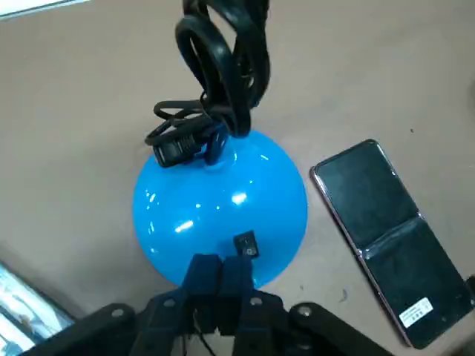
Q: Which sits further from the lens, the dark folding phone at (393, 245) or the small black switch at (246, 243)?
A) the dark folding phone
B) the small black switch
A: A)
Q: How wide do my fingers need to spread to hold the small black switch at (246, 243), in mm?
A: 14 millimeters
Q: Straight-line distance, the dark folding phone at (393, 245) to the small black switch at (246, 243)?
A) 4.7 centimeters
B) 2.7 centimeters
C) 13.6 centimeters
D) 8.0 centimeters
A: C)
